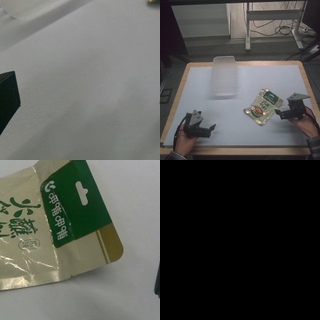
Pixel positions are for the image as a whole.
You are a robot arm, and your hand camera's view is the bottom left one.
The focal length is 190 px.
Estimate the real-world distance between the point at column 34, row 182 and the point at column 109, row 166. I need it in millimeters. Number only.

88

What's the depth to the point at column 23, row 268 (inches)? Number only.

5.5

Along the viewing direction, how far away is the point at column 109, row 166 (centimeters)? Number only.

22.2

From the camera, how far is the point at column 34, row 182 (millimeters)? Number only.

188

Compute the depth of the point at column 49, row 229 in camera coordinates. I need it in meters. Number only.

0.162

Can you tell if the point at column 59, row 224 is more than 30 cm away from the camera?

no

